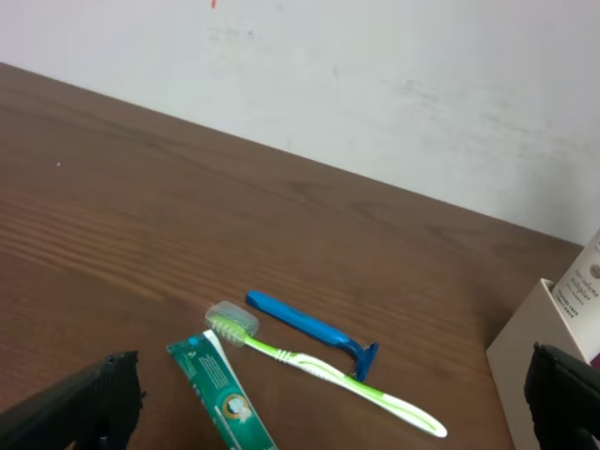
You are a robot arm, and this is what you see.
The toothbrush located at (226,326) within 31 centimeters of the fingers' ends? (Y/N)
Y
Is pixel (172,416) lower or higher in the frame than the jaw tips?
Pixel (172,416) is lower in the frame.
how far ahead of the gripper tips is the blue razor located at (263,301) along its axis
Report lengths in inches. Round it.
I'd say 8 inches.
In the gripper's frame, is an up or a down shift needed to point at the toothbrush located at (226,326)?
To aim directly at the toothbrush located at (226,326), the end effector must shift, in its own frame, down.
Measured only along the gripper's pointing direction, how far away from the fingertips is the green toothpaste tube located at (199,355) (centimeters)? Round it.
13 centimeters from the fingertips.
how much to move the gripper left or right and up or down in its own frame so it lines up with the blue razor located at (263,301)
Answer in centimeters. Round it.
Go 5 centimeters to the left and 13 centimeters down.
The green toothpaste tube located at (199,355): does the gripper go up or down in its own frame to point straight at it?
You'd move down.
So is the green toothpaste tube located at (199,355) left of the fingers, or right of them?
left
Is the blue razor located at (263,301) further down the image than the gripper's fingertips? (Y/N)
N.
